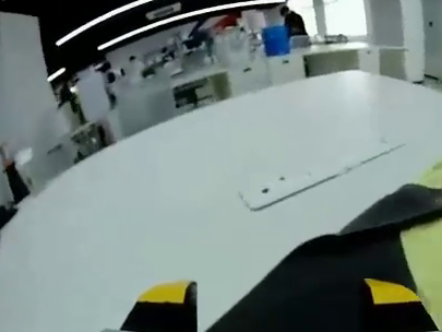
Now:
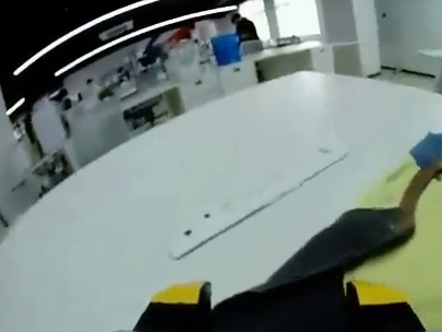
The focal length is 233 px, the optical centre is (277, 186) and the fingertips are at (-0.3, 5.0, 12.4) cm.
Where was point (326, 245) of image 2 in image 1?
[390, 205]
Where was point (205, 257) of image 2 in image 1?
[282, 211]
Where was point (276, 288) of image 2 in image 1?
[350, 235]
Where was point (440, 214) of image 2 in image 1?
out of view
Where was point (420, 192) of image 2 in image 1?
out of view
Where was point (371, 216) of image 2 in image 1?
[423, 190]
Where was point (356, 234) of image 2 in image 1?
[413, 199]
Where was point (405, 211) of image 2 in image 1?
out of view
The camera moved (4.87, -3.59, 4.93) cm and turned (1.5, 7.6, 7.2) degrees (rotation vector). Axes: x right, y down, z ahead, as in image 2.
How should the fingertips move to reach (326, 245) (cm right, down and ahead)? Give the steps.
Match in image 1: (390, 205)
Lens distortion: significant, but it mostly cancels in the depth
Corrected for the turn = (390, 205) rotated by (-1.5, -7.6, -7.2) degrees = (356, 198)
Parallax in y = 198 − 245 = -47 px
Pixels from centre = 198 − 186 = 12 px
Depth = (focal length × move down − pixels from centre × move ahead) ÷ parallax = (233 × (-3.59) − 12 × 4.93) ÷ (-47) = (-836.47 − 59.16) ÷ (-47) = -895.63 ÷ (-47) = 19.1 cm
Right of the camera ≈ 4.2 cm
Down from the camera ≈ 5.0 cm
From the fingertips = (right, down, depth) − fingertips = (4.2, 5.0, 19.1) − (-0.3, 5.0, 12.4) = (4.5, 0.0, 6.7) cm
Between the fingers? no
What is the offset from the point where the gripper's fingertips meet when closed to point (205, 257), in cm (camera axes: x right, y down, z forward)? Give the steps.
Match in image 1: (282, 211)
Lens distortion: too large to triangulate
Depth by eye ≈ 22.8 cm
Right of the camera ≈ -7.5 cm
Down from the camera ≈ 7.5 cm
From the fingertips = (right, down, depth) − fingertips = (-7.5, 7.5, 22.8) − (-0.3, 5.0, 12.4) = (-7.2, 2.5, 10.4) cm
Between the fingers? no
